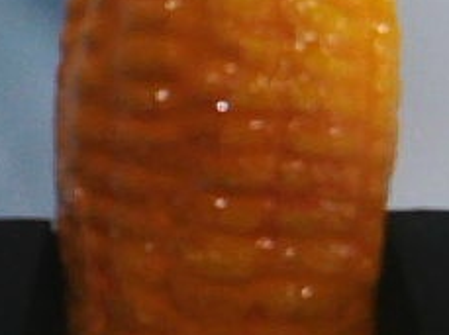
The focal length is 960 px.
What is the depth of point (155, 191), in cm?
9.8
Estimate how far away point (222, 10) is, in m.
0.097
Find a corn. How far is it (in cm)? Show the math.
Location: (232, 38)
Opposite edges: (57, 181), (386, 190)
Size in the image = √((386 − 57)² + (190 − 181)²) = 329 px
Actual size ≈ 3.6 cm
Distance from the camera = focal length × actual size / size in the image = 960 × 3.6 / 329 = 10.5 cm
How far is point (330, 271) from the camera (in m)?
0.100
